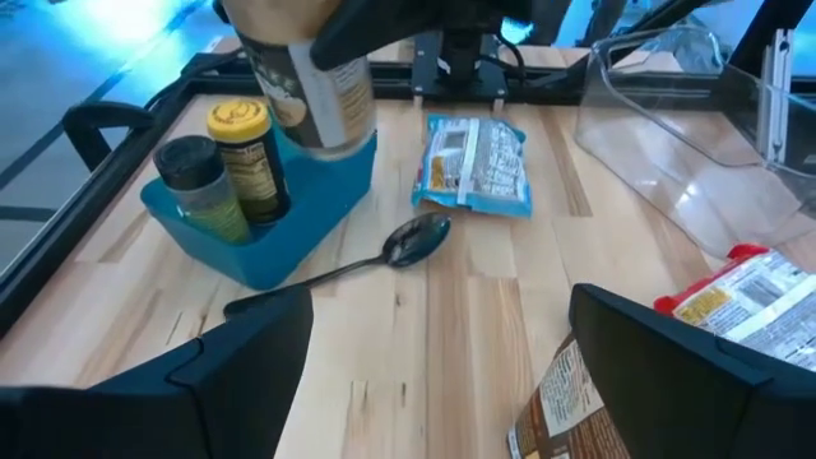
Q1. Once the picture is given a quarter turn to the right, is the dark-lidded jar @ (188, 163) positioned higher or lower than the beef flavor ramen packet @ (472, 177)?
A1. higher

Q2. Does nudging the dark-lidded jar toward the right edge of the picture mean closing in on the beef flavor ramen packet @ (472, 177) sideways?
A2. yes

